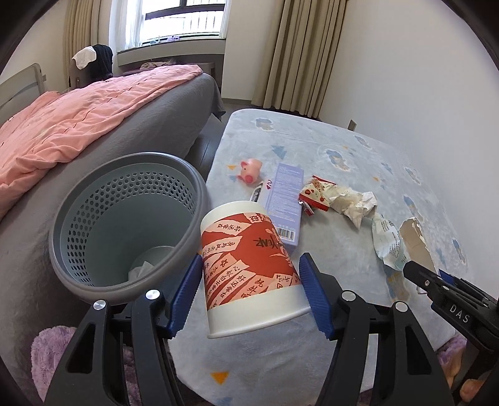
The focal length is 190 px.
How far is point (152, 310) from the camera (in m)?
0.06
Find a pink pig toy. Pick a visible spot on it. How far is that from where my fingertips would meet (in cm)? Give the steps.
Where the fingertips would meet: at (250, 263), depth ~ 13.1 cm
Pink pig toy: at (250, 168), depth ~ 28.5 cm
Forward = object depth - fingertip depth = 28.5 - 13.1 = 15.4 cm
Right of the fingertips ~ 0.0 cm
Down from the fingertips ~ -10.1 cm
Total distance = sqrt(forward**2 + right**2 + down**2) = sqrt(15.4**2 + 0.0**2 + (-10.1)**2) = 18.4 cm
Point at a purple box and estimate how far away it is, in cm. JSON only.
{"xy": [285, 200], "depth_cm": 24.2}
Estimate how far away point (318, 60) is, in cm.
130.1
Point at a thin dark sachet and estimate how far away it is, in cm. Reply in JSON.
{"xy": [257, 193], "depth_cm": 27.4}
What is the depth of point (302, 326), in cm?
16.8
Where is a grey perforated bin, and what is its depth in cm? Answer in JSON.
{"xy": [124, 225], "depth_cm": 35.6}
